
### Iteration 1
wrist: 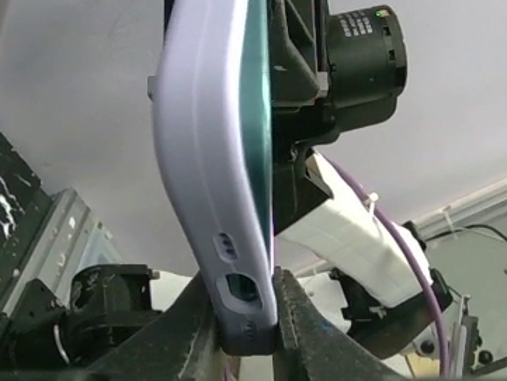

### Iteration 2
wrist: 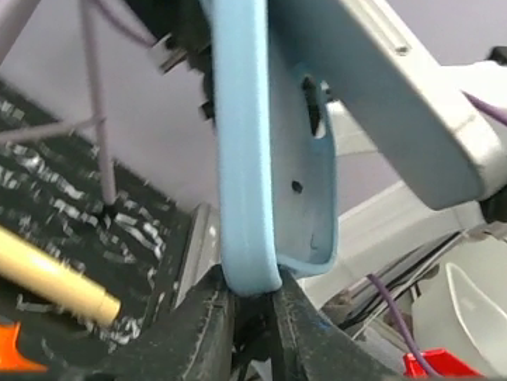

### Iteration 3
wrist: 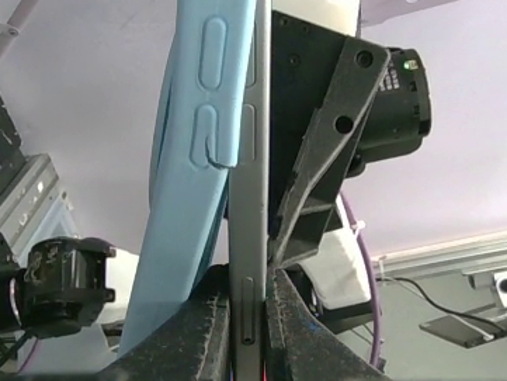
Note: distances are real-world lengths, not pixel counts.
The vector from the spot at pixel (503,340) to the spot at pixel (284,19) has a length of 338.6 centimeters.
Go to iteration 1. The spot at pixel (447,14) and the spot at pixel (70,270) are 55.1 centimeters apart.
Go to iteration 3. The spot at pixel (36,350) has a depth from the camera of 66.2 centimeters.
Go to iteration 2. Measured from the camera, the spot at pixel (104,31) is 70.2 centimeters away.
